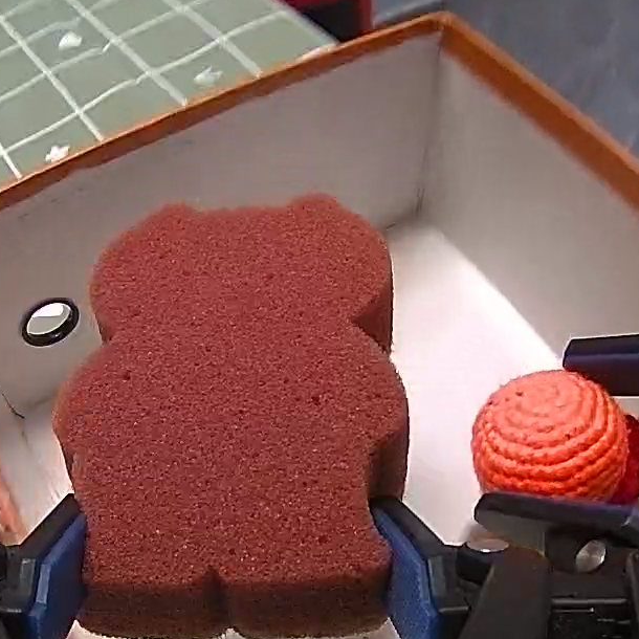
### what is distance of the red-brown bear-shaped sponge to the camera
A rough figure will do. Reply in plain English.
Around 149 mm.

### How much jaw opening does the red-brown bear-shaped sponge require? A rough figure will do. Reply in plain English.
Best guess: 69 mm.

